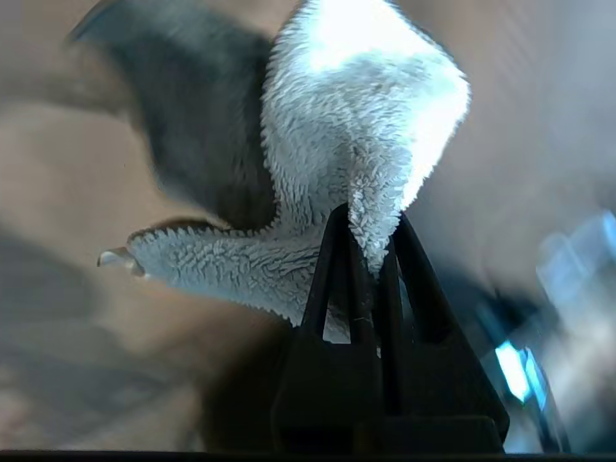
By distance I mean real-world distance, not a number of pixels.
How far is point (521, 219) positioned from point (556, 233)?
0.18 meters

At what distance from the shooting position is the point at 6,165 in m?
0.32

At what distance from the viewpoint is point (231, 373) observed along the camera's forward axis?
22.73 inches

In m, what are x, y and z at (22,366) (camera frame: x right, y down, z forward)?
(-0.274, 0.131, 0.415)

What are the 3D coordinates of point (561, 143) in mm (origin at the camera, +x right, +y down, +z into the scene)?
(447, -154, 707)

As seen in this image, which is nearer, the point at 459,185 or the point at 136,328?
the point at 136,328

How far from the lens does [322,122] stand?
5.47 inches

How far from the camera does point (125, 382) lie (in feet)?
1.65

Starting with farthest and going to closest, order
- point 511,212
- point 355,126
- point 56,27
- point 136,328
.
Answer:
point 511,212
point 136,328
point 56,27
point 355,126

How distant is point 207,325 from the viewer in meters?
0.52

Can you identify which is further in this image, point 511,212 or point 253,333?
point 511,212

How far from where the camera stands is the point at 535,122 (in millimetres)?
626

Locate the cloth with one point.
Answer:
[363,128]

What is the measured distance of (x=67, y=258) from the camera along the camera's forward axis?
381mm

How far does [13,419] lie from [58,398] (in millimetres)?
41

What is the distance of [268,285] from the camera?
0.16 m

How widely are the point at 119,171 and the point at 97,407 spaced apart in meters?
0.30

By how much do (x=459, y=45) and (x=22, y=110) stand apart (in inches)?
16.51
